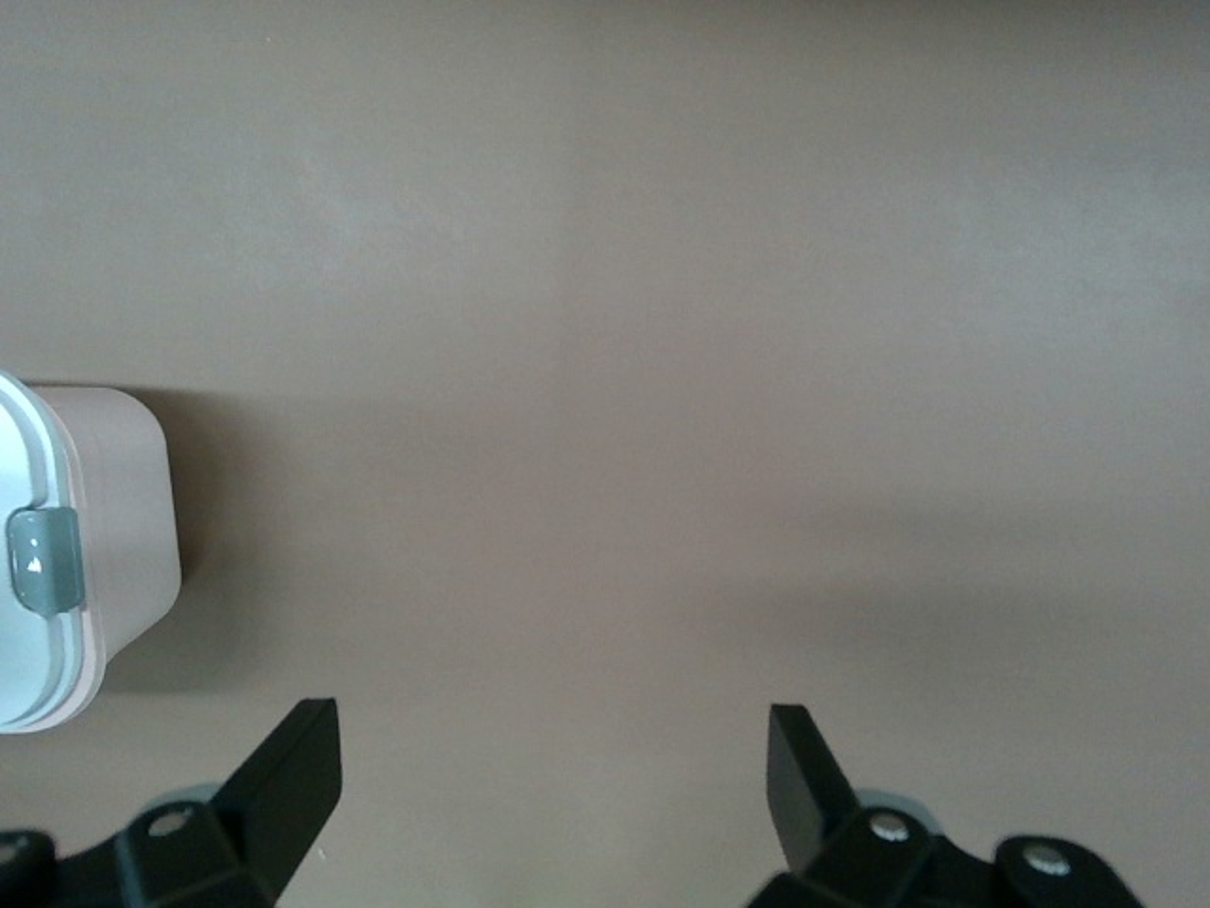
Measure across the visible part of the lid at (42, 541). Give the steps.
Actual size ≈ 19.9 cm
Edges: (42, 403), (42, 715)
Apparent size = 715 − 403 = 312 px
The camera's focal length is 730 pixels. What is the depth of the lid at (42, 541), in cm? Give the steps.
Distance from the camera = focal length × actual size / apparent size = 730 × 19.9 / 312 = 46.6 cm
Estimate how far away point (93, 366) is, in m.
0.580
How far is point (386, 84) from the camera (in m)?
0.537
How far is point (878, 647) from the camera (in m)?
0.597
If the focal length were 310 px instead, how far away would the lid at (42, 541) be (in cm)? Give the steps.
Distance from the camera = focal length × actual size / apparent size = 310 × 19.9 / 312 = 19.8 cm
